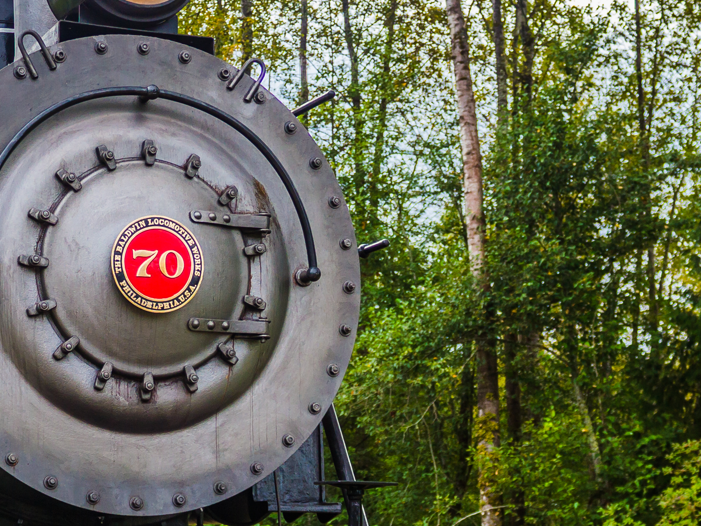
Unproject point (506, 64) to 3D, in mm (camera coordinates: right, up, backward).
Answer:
(2252, 2909, -22036)

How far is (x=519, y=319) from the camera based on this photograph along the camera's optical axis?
51.1ft

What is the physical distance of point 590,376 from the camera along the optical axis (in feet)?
56.6

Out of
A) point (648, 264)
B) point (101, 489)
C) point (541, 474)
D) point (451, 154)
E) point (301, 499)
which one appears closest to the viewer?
point (101, 489)

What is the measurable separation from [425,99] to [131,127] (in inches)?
794

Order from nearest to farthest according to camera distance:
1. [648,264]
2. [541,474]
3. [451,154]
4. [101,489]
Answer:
[101,489] < [541,474] < [648,264] < [451,154]

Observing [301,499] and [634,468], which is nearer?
[301,499]

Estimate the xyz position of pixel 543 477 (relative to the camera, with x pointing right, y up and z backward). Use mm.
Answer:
(1903, -2136, -14701)

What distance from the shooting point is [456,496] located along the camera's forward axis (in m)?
16.7

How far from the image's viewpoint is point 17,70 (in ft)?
14.6

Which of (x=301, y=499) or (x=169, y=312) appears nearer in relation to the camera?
(x=169, y=312)

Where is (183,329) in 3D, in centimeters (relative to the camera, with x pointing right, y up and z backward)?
(-51, -21, -446)

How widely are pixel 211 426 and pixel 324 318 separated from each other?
1.87 ft

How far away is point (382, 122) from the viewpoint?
2275cm

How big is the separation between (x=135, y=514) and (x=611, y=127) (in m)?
13.5

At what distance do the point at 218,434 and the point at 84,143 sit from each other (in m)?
1.01

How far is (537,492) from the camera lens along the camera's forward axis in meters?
14.8

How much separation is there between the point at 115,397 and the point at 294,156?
1095 millimetres

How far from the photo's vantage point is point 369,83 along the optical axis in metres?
24.2

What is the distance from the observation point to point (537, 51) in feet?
70.7

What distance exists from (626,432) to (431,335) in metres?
2.54

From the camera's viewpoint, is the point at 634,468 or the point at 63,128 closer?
the point at 63,128

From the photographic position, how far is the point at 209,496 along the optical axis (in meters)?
4.50
